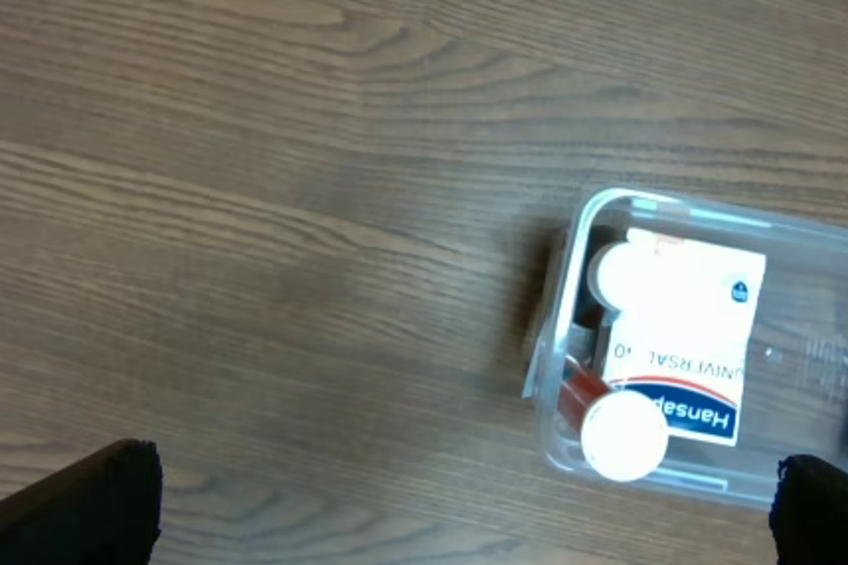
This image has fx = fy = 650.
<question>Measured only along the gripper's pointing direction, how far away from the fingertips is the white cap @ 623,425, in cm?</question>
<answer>12.0</answer>
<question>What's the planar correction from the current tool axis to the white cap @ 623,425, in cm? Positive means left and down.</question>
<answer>[-6.1, 9.5]</answer>
